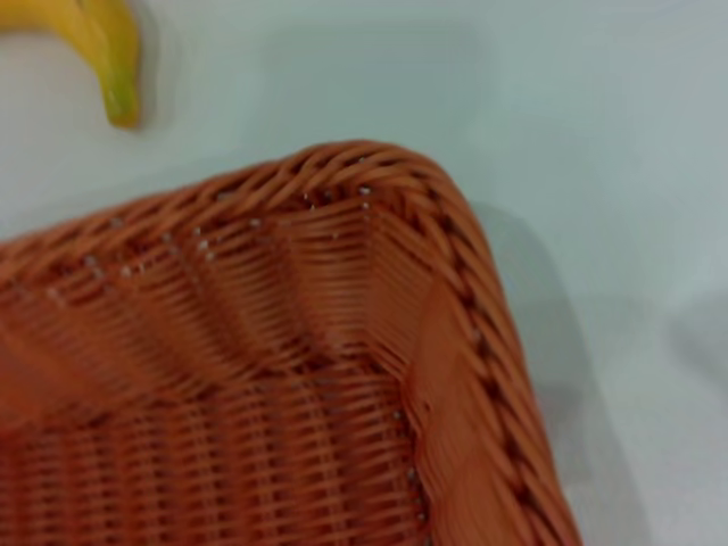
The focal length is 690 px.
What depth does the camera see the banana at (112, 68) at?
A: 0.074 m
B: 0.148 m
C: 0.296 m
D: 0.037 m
C
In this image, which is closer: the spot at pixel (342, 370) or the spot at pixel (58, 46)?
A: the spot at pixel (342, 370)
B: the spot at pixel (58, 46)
A
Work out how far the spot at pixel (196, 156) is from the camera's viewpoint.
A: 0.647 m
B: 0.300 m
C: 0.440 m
B
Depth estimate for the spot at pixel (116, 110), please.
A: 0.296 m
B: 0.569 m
A
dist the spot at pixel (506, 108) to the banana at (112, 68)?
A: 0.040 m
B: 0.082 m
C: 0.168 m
C
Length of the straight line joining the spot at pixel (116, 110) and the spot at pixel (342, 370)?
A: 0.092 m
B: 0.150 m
B
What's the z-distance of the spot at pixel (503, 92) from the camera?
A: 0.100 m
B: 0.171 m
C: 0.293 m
C
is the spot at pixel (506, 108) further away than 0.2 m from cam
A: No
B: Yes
B
